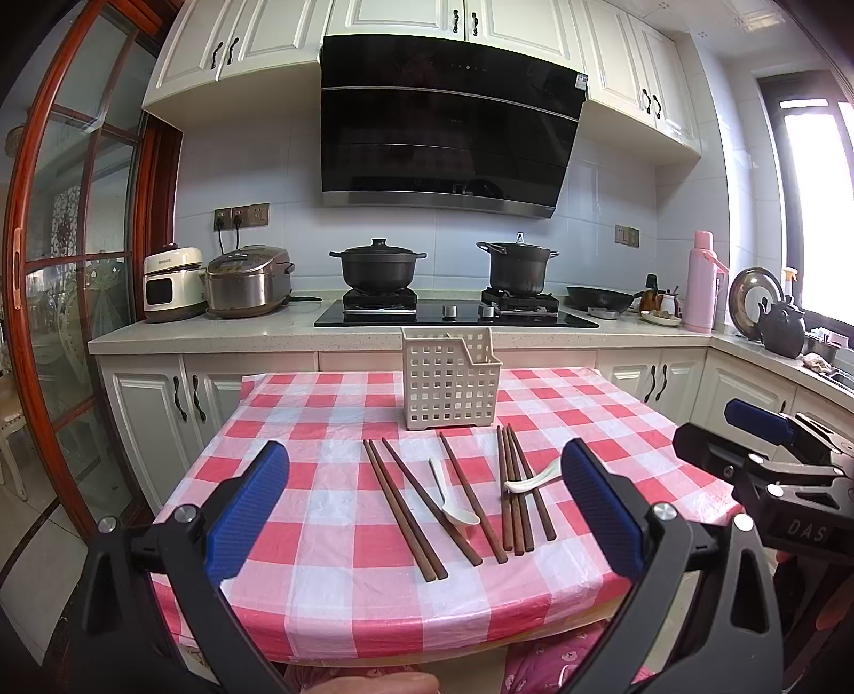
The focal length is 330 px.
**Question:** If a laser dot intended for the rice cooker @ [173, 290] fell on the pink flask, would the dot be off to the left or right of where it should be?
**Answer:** right

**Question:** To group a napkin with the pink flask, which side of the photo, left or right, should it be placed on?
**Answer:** right

